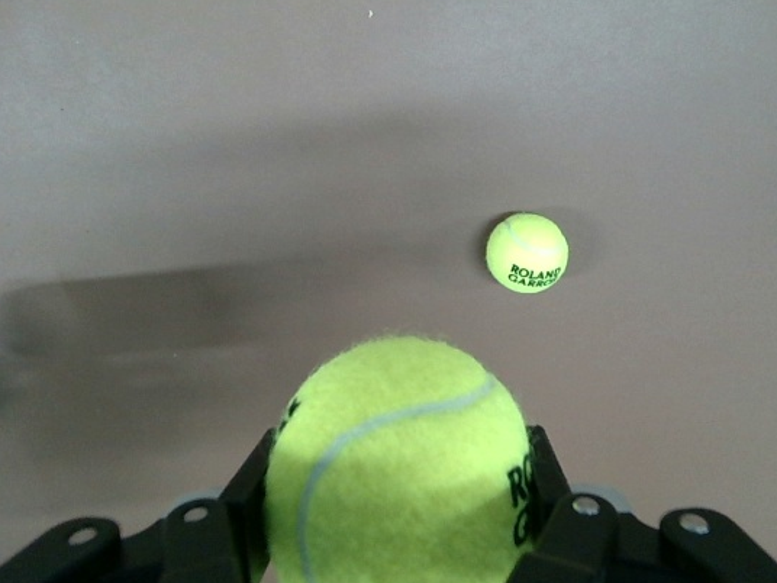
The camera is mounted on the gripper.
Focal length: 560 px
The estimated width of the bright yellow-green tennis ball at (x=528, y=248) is 7 centimeters.
